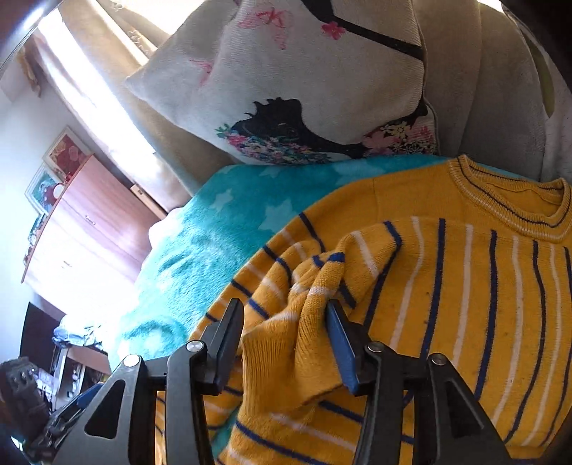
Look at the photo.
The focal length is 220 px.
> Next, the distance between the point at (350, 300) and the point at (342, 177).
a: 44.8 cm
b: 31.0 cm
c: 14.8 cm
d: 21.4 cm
c: 14.8 cm
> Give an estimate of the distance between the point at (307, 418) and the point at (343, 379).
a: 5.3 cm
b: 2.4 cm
a: 5.3 cm
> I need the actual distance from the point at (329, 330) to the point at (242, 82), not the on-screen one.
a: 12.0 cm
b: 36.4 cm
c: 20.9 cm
c: 20.9 cm
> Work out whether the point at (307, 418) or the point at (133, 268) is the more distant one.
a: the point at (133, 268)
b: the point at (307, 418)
a: the point at (133, 268)
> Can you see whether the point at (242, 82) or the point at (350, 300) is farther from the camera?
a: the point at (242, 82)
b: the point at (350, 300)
a: the point at (242, 82)
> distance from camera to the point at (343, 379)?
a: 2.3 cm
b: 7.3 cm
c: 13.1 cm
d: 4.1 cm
b: 7.3 cm
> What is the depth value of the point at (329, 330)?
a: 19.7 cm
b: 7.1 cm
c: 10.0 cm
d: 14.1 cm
c: 10.0 cm
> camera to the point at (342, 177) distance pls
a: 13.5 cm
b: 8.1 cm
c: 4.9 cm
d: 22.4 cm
d: 22.4 cm
